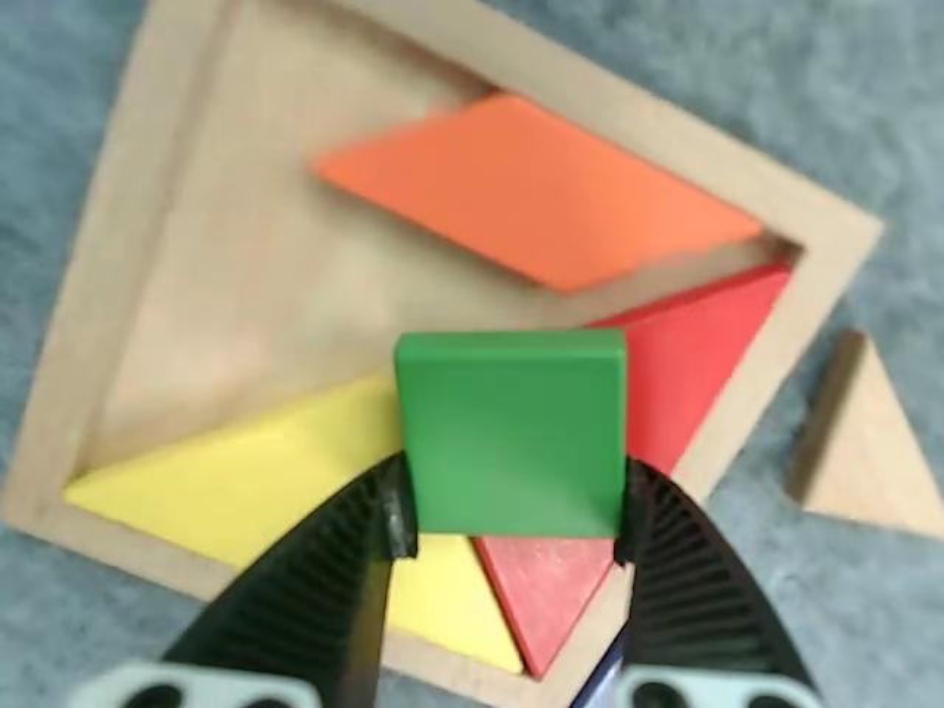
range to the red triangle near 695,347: 5 in
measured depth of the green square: 4 in
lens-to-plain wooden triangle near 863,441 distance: 5 in
